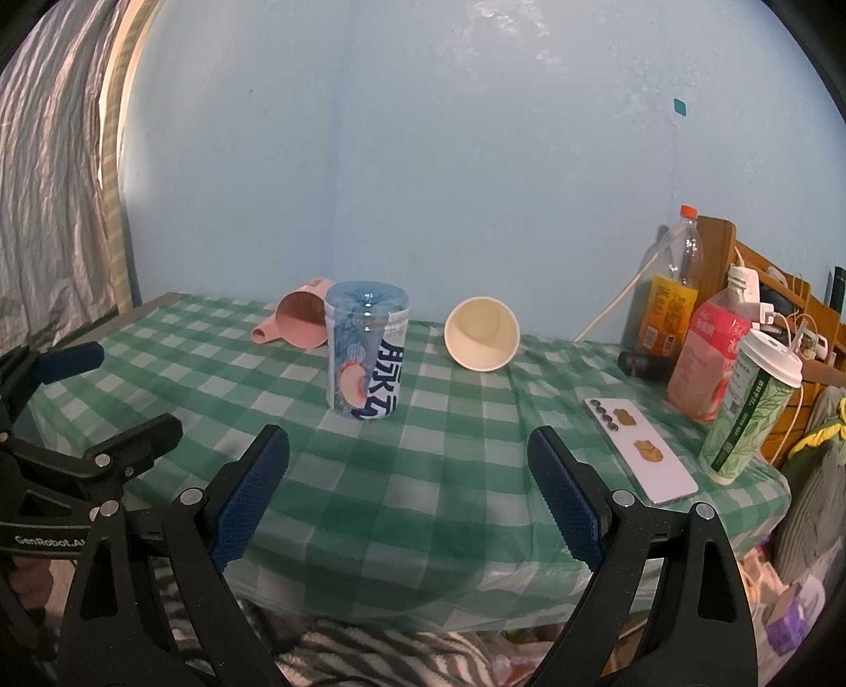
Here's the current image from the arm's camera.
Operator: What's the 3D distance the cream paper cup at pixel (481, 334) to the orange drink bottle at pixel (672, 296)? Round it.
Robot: 12 in
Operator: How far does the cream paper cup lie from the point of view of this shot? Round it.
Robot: 15 in
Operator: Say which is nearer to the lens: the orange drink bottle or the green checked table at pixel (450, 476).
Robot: The green checked table
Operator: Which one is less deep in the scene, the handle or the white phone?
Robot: The white phone
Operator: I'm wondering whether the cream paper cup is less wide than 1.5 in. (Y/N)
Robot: N
